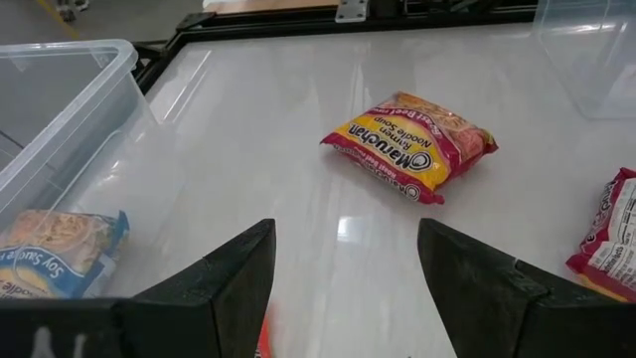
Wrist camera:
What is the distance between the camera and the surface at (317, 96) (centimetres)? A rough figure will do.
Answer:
43
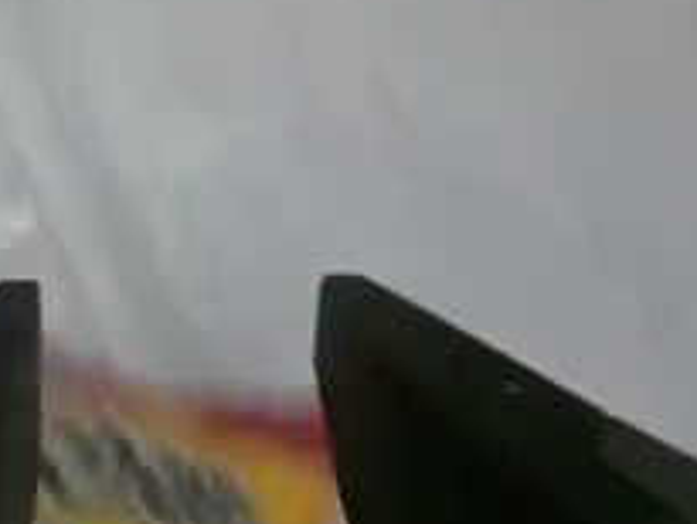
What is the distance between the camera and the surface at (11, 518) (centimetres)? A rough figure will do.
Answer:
8
